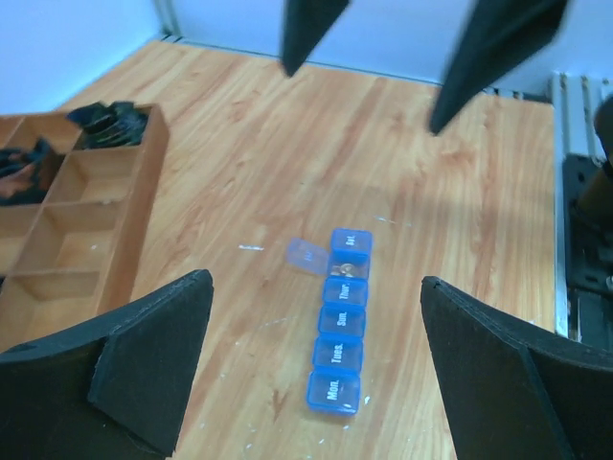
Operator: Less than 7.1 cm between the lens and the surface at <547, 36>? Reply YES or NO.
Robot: NO.
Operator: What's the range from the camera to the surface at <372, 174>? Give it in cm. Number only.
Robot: 45.6
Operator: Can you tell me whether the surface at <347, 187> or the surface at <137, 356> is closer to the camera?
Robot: surface at <137, 356>
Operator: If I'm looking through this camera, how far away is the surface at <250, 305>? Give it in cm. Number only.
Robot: 35.1
